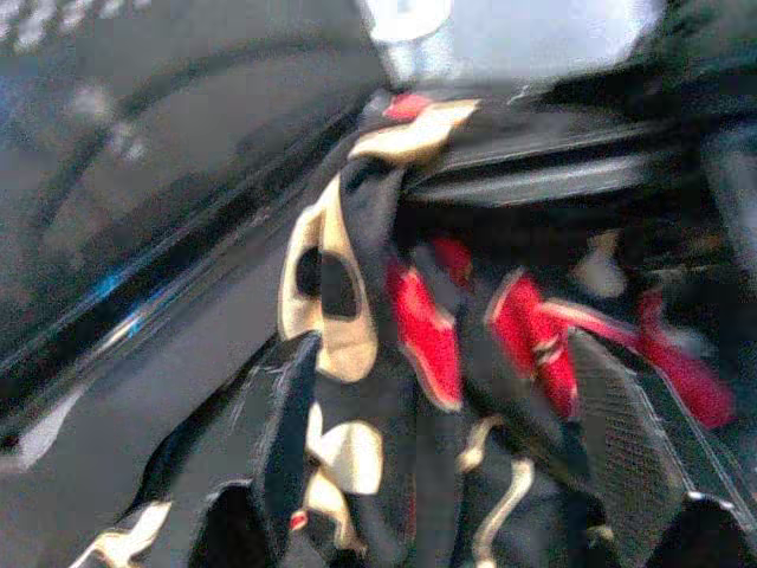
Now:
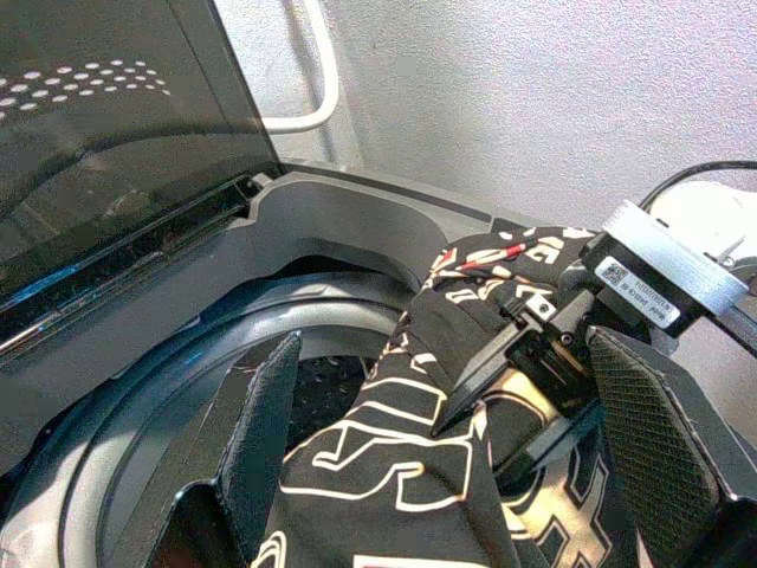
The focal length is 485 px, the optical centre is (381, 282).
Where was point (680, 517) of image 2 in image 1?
on the gripper
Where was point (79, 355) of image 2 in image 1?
[184, 360]
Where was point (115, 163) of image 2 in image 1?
[195, 102]
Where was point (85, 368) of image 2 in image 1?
[193, 375]
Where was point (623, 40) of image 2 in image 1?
out of view
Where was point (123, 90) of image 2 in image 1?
out of view
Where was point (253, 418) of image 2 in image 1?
on the gripper
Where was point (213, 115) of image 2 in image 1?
[308, 26]
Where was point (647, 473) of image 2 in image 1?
on the gripper
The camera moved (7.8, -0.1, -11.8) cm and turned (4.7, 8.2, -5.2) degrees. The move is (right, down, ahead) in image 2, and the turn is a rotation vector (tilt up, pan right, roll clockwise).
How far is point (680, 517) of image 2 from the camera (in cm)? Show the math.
In image 1: it moves with the camera, so can't triangulate
Depth ≈ 7.2 cm
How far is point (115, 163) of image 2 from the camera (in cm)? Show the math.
In image 1: (195, 102)
Lens distortion: small
With the camera's turn undone = (195, 102) rotated by (-4.7, -8.2, 5.2) degrees = (134, 116)
Shift in y = 116 − 163 = -47 px
Pixels from centre = 116 − 282 = -166 px
Depth = (focal length × move down − pixels from centre × move ahead) / shift = (485 × (-0.1) − (-166) × (-11.8)) / (-47) = (-48.5 − 1958.8) / (-47) = -2007.3 / (-47) = 42.7 cm
